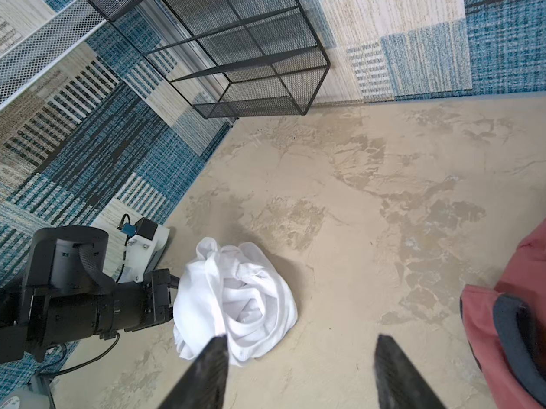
Q1. Could you tell me whether the white cloth would fit into a gap 300 millimeters wide? Reply YES or NO.
A1. YES

